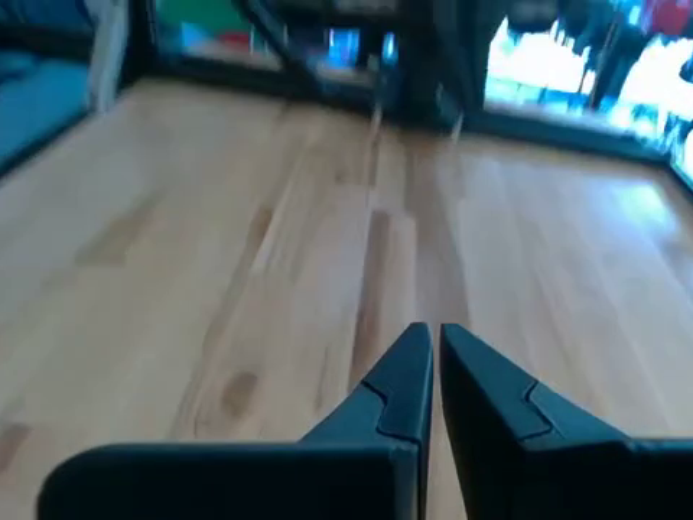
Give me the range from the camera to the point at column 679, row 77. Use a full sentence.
Measured from the camera, the point at column 679, row 77 is 108.7 inches away.
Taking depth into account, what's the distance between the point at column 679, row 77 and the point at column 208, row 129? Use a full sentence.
The vector from the point at column 679, row 77 to the point at column 208, row 129 has a length of 131.5 inches.
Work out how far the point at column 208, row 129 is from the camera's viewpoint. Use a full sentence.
The z-distance from the camera to the point at column 208, row 129 is 21.6 inches.
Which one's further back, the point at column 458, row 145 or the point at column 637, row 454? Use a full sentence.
As for the point at column 458, row 145 and the point at column 637, row 454, the farther away is the point at column 458, row 145.
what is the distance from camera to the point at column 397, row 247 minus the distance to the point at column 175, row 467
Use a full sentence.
The difference in camera distance, the point at column 397, row 247 minus the point at column 175, row 467, is 15.0 inches.
